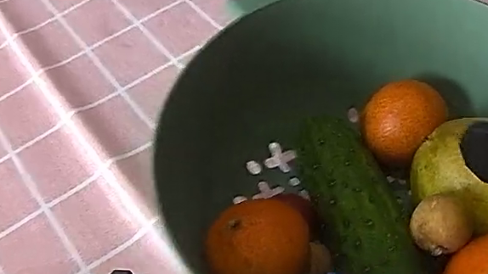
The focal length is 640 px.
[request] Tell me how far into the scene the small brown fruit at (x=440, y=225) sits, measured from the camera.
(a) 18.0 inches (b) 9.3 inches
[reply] (b) 9.3 inches
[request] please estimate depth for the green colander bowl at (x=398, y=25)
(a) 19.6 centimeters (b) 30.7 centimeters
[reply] (b) 30.7 centimeters
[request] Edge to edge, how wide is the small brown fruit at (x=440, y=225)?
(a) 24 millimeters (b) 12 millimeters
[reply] (a) 24 millimeters
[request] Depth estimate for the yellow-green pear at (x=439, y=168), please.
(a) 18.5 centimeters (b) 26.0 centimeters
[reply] (b) 26.0 centimeters
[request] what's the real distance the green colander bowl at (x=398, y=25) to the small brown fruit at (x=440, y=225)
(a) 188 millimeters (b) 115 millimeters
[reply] (b) 115 millimeters
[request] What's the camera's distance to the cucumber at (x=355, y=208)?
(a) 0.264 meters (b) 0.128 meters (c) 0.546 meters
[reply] (a) 0.264 meters
